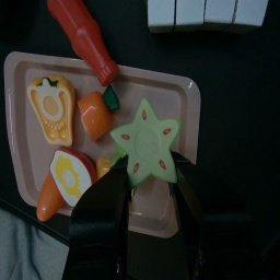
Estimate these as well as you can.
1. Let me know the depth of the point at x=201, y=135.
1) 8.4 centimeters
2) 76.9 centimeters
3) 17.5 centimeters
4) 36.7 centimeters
3
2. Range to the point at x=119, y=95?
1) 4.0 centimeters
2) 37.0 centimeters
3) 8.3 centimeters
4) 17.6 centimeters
4
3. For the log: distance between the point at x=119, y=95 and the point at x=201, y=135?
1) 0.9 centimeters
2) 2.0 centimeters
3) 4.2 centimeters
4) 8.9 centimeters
4
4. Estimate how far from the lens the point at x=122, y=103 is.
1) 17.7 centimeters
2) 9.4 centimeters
1
